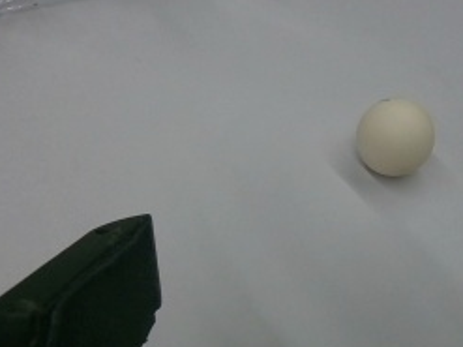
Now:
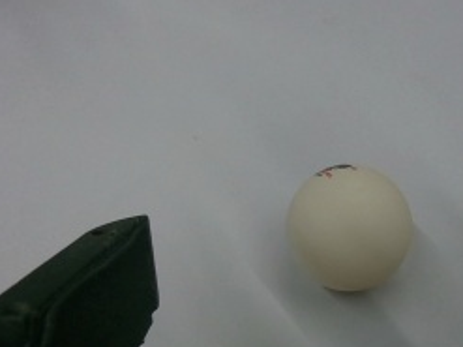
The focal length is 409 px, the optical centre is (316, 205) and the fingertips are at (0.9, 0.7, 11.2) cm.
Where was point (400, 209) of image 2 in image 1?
[429, 124]
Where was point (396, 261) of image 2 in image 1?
[423, 157]
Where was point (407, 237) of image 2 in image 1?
[430, 147]
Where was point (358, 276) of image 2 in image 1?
[398, 165]
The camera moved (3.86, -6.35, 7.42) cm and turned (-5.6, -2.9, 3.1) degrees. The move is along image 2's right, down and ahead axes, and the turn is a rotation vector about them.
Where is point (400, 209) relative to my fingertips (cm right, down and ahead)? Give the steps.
Same point in image 1: (429, 124)
Lens distortion: small
Without the rotation = (429, 124) rotated by (5.6, 2.9, -3.1) degrees = (449, 73)
Disparity in y = 73 − 209 = -136 px
Pixels from centre = 73 − 205 = -132 px
Depth = (focal length × move down − pixels from centre × move ahead) ÷ disparity = (409 × (-6.35) − (-132) × 7.42) ÷ (-136) = (-2597.15 − (-979.44)) ÷ (-136) = -1617.71 ÷ (-136) = 11.9 cm
Right of the camera = (x − centre x) × depth ÷ focal length = (400 − 316) × 11.9 ÷ 409 = 2.4 cm
Down from the camera = (y − centre y) × depth ÷ focal length = (209 − 205) × 11.9 ÷ 409 = 0.1 cm
Offset = (right, down, depth) − fingertips = (2.4, 0.1, 11.9) − (0.9, 0.7, 11.2) = (1.5, -0.6, 0.7) cm
Between the fingers? maybe
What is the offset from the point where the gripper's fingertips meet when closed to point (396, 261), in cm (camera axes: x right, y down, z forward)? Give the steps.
Same point in image 1: (423, 157)
Lens distortion: small
Without the rotation = (423, 157) rotated by (5.6, 2.9, -3.1) degrees = (444, 108)
Disparity in y = 108 − 261 = -153 px
Pixels from centre = 108 − 205 = -97 px
Depth = (focal length × move down − pixels from centre × move ahead) ÷ disparity = (409 × (-6.35) − (-97) × 7.42) ÷ (-153) = (-2597.15 − (-719.74)) ÷ (-153) = -1877.41 ÷ (-153) = 12.3 cm
Right of the camera = (x − centre x) × depth ÷ focal length = (396 − 316) × 12.3 ÷ 409 = 2.4 cm
Down from the camera = (y − centre y) × depth ÷ focal length = (261 − 205) × 12.3 ÷ 409 = 1.7 cm
Offset = (right, down, depth) − fingertips = (2.4, 1.7, 12.3) − (0.9, 0.7, 11.2) = (1.5, 1.0, 1.1) cm
Between the fingers? maybe
